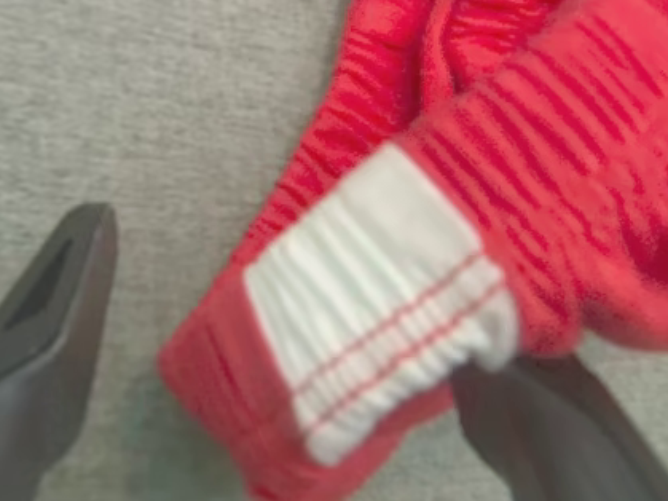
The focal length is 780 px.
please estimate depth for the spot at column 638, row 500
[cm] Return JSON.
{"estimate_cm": 7.1}
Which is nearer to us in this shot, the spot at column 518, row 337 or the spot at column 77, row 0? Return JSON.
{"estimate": "spot at column 518, row 337"}
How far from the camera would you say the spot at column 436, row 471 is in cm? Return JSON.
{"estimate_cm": 13.2}
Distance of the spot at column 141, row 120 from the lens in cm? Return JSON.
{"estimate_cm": 11.4}
